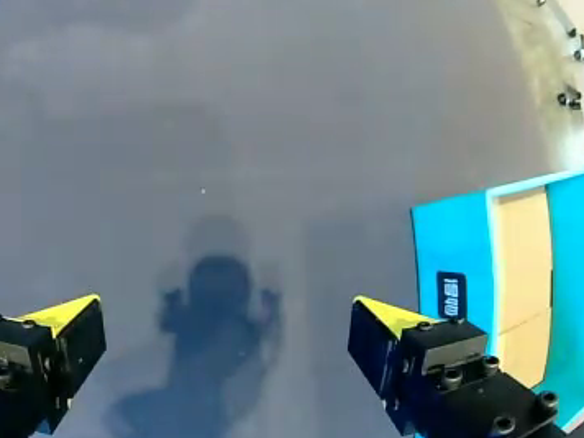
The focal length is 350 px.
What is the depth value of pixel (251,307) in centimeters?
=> Around 37.4 centimeters.
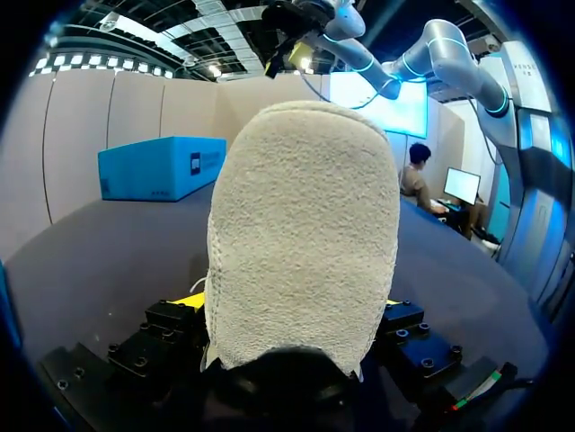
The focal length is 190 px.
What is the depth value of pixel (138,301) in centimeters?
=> Around 11.3 centimeters.
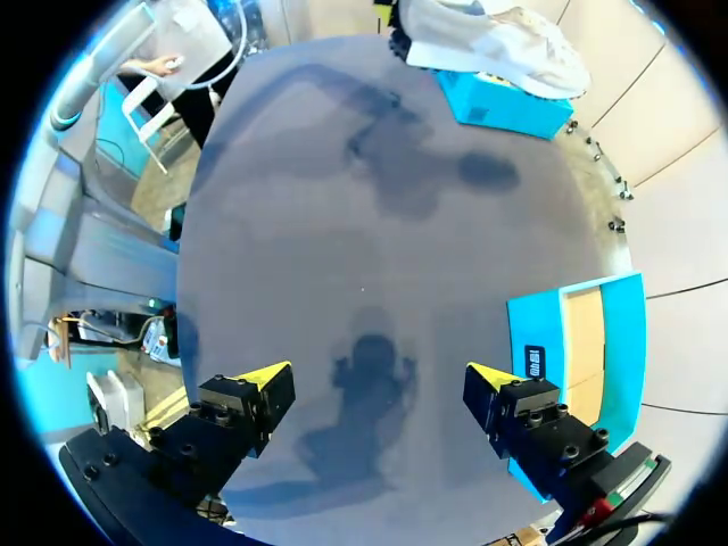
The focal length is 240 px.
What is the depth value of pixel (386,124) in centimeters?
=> Around 44.0 centimeters.
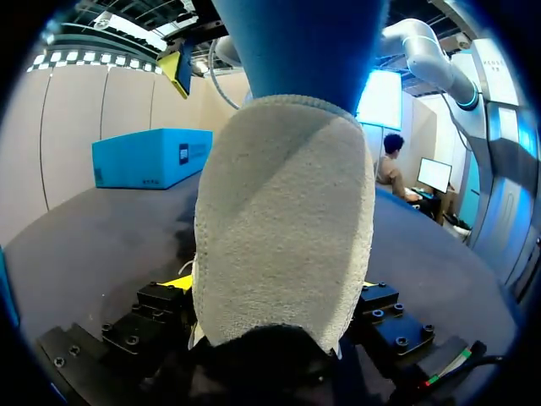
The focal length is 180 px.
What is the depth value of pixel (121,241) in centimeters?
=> Around 16.4 centimeters.
